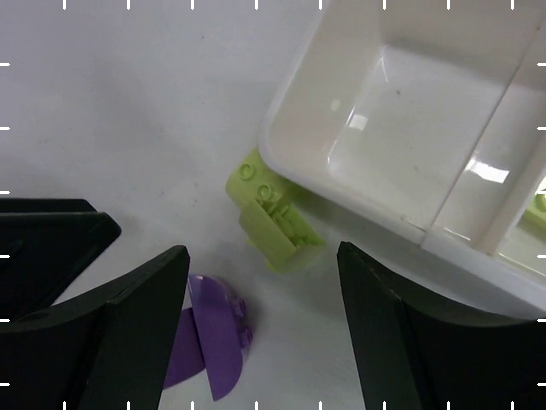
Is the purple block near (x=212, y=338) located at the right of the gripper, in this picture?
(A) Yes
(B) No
(B) No
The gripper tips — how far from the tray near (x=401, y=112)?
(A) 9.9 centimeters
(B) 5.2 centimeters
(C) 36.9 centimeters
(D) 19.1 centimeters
(A) 9.9 centimeters
